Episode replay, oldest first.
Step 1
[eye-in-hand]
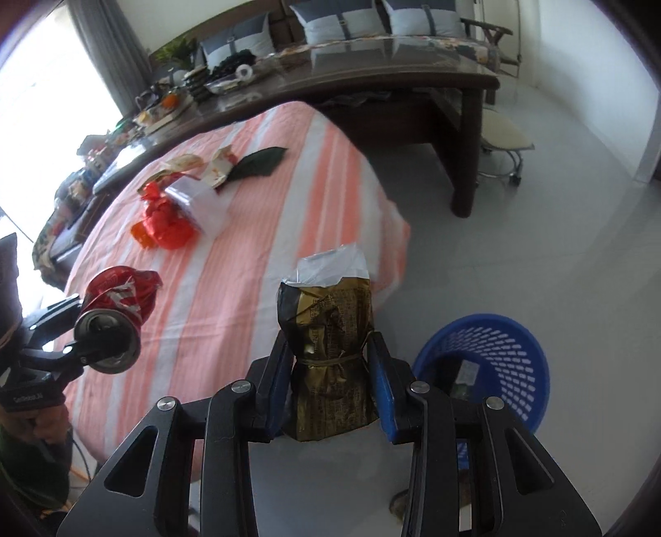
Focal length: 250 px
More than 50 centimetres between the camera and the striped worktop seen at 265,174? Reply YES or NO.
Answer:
NO
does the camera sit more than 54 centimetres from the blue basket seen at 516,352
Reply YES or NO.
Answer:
NO
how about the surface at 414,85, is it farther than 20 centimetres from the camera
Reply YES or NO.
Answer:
YES
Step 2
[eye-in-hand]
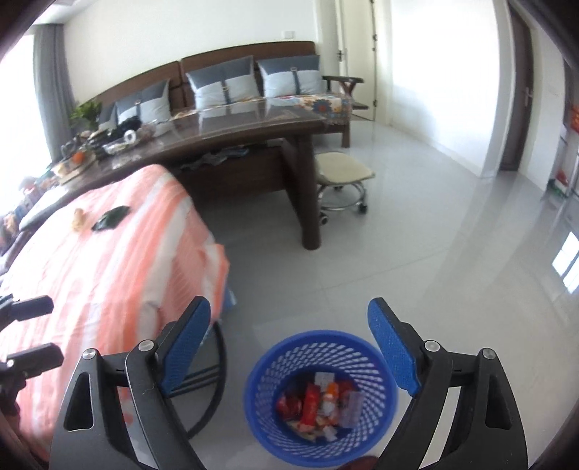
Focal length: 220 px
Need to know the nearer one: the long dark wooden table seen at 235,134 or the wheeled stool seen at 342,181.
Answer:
the long dark wooden table
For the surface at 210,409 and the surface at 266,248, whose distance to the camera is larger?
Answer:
the surface at 266,248
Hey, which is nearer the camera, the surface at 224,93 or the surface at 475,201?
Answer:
the surface at 475,201
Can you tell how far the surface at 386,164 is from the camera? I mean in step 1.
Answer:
94.7 centimetres
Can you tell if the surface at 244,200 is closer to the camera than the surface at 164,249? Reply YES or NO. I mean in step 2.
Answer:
NO
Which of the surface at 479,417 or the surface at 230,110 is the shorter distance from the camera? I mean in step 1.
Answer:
the surface at 479,417
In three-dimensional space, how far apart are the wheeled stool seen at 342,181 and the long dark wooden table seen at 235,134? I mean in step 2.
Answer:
45.4 centimetres
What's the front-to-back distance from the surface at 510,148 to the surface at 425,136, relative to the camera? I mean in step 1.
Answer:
21.6 centimetres
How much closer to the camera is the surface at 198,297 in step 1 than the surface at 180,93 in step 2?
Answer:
132.8 centimetres
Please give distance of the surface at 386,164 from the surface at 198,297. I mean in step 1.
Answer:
92.6 centimetres
